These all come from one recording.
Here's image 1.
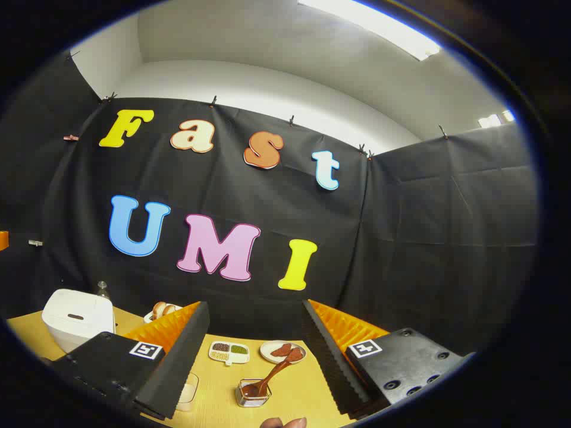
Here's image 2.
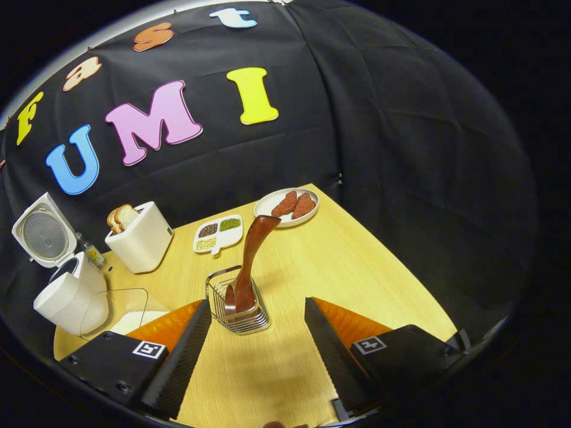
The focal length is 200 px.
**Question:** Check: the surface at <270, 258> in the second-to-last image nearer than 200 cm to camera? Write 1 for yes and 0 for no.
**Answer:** 1

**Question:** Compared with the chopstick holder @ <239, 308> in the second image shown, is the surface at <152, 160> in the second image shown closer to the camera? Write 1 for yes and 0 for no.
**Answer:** 0

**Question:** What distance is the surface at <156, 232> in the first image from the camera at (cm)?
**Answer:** 74.4 cm

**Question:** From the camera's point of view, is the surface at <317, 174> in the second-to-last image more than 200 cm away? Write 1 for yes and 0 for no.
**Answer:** 0

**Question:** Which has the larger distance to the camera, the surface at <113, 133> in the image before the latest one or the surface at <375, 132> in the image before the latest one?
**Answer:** the surface at <375, 132> in the image before the latest one

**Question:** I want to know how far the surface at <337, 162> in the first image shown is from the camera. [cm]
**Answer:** 120.6 cm

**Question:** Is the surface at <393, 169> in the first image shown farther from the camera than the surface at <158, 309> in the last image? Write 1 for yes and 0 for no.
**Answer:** 1

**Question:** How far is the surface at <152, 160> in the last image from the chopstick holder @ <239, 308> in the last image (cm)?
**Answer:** 69.5 cm

